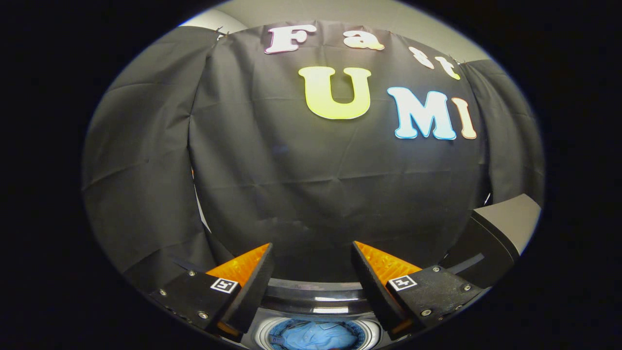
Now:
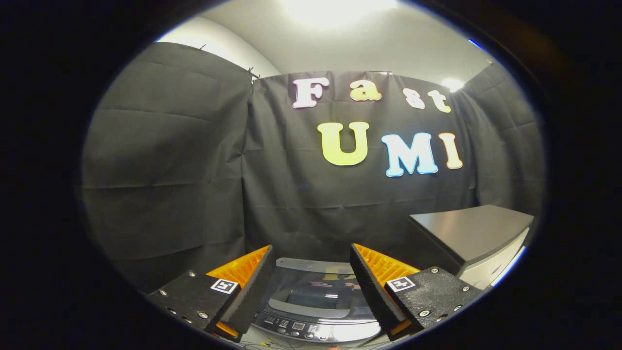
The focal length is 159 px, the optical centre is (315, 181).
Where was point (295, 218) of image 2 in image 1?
[270, 200]
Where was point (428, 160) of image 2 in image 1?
[445, 123]
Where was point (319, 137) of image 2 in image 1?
[300, 83]
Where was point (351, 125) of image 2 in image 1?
[346, 70]
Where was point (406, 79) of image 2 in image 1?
[410, 41]
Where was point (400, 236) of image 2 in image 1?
[410, 217]
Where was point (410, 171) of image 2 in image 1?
[425, 133]
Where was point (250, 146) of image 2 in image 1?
[202, 103]
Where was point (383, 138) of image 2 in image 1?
[389, 89]
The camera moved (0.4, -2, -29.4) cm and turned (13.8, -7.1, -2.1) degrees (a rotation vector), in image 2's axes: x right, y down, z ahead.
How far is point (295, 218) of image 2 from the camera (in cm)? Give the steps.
Same point in image 1: (270, 200)
Lens distortion: too large to triangulate
Estimated depth ≈ 88.3 cm
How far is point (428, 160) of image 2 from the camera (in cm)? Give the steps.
Same point in image 1: (445, 123)
Lens distortion: too large to triangulate
Estimated depth ≈ 81.3 cm
